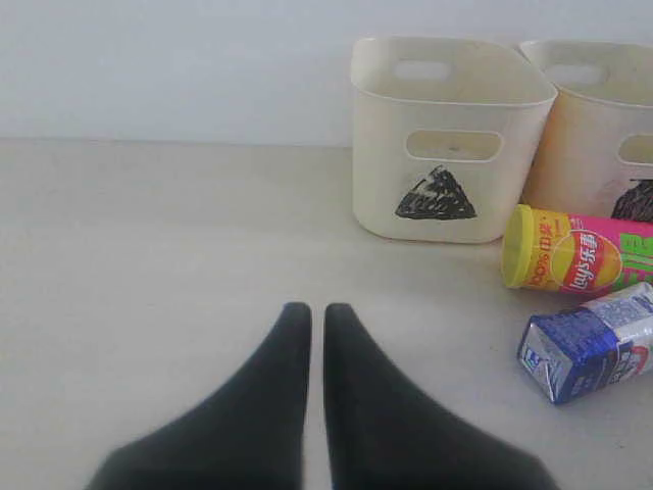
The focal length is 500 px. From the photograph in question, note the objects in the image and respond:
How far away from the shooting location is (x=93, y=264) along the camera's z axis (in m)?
0.453

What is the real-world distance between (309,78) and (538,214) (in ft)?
1.149

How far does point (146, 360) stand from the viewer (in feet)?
1.183

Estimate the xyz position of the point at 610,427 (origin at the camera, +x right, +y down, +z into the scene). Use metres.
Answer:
(0.182, 0.131, 0.323)

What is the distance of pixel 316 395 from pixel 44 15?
2.161 feet

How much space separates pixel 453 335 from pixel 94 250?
0.330m

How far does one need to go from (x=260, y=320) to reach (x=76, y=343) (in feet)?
0.443

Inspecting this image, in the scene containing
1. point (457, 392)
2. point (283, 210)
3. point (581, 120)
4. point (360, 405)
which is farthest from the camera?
point (283, 210)

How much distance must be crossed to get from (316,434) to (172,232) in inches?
10.62

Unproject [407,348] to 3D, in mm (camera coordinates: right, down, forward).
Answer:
(62, 94, 376)

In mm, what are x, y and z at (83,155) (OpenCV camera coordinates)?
(-307, -85, 644)

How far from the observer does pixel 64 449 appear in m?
0.302

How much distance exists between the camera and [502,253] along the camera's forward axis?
0.440 meters

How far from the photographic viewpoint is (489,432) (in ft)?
1.044

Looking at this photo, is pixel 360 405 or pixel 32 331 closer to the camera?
pixel 360 405

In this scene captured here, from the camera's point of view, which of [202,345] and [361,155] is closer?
[202,345]

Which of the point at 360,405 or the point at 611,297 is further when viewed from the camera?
the point at 611,297

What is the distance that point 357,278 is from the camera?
444 millimetres

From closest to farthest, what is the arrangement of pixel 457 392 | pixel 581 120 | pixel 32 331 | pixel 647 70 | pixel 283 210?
pixel 457 392
pixel 32 331
pixel 581 120
pixel 283 210
pixel 647 70

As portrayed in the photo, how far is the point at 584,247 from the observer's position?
0.383m

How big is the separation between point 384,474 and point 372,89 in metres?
0.610

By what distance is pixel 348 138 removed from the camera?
687 millimetres

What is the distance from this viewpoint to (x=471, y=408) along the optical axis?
33.3 centimetres
